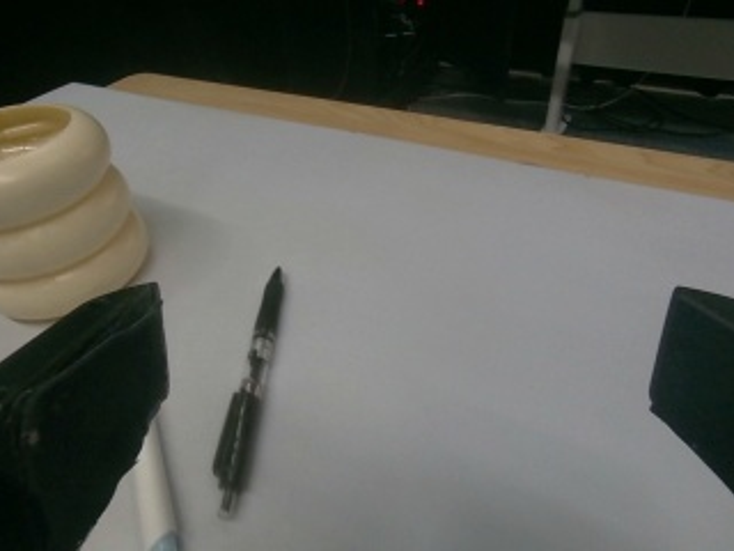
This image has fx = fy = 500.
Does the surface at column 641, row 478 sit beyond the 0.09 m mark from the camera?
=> yes
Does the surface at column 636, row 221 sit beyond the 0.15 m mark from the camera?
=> yes
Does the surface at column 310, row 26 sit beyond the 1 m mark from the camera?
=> yes
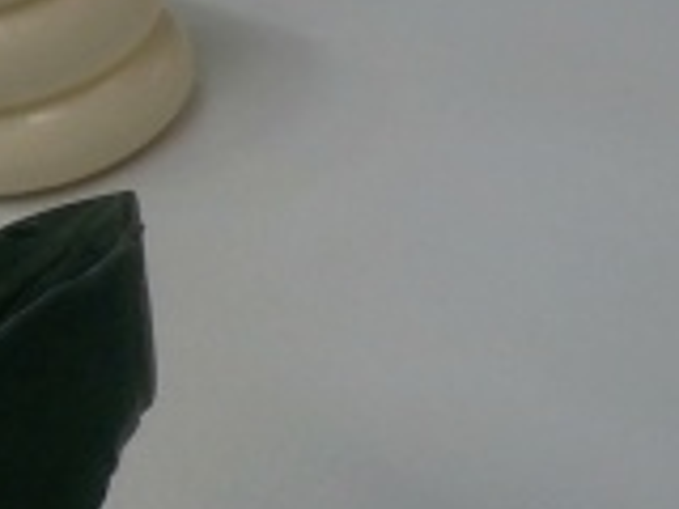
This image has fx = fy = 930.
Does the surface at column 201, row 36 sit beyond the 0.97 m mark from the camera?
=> no
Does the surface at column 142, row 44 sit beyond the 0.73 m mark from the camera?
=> no
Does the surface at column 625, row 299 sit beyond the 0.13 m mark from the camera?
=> yes
